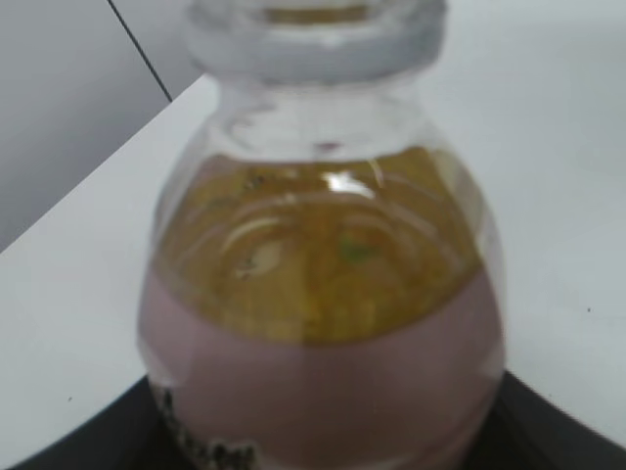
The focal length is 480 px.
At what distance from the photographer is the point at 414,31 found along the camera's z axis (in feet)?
1.502

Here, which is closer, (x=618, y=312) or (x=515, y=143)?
(x=618, y=312)

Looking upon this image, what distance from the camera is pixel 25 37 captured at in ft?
1.492

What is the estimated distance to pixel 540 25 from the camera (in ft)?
1.353

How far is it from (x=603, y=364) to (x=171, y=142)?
389 mm

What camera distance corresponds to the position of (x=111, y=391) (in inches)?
11.61

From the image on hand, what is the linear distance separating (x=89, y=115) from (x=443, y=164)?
1.273ft

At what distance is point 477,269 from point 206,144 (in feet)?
0.861

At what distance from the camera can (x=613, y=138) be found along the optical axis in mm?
311

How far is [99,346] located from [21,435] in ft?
0.212

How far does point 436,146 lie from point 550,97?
89 millimetres

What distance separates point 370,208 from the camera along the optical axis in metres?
0.329

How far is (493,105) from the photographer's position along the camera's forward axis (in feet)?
1.198

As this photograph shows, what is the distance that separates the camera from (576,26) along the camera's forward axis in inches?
15.61

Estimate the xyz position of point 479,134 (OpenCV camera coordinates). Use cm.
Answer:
(12.0, -6.1, 34.8)

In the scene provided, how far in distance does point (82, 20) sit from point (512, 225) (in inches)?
17.91

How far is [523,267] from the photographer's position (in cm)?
27.0

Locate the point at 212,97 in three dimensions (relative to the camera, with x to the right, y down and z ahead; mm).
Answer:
(-104, -126, 501)

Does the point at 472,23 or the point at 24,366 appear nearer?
the point at 24,366

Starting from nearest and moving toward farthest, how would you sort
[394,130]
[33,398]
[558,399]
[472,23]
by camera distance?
[558,399] < [33,398] < [394,130] < [472,23]

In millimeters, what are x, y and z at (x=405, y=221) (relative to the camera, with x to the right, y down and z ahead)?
(60, 2, 314)

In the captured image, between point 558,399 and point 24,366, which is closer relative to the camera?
point 558,399

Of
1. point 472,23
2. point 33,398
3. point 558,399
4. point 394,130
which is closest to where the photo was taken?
point 558,399
